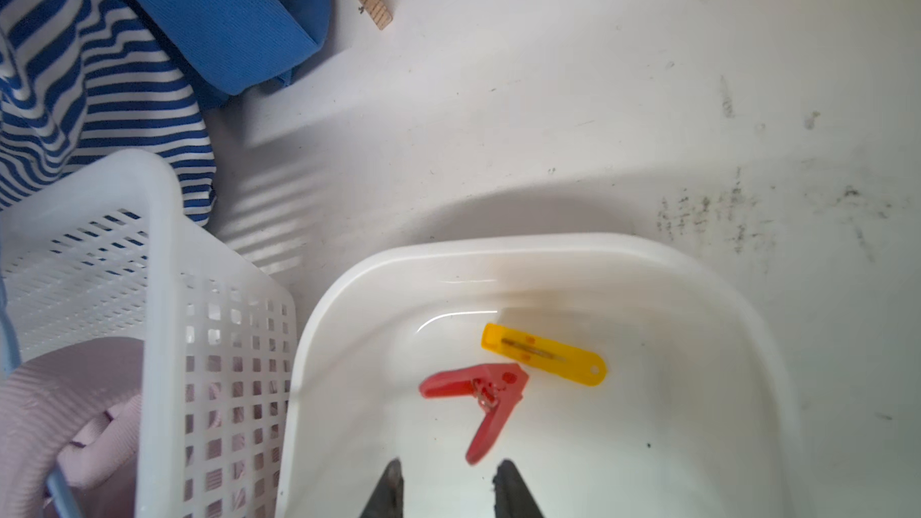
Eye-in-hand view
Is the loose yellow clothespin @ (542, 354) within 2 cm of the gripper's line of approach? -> No
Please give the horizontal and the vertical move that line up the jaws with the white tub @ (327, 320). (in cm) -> Left: 5.0 cm / up: 1.2 cm
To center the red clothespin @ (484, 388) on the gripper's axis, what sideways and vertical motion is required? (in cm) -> Right: 1.8 cm / down: 3.2 cm
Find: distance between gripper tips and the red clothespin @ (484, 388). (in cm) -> 7.8 cm
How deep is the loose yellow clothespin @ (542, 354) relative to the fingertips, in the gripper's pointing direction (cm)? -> 6.8 cm
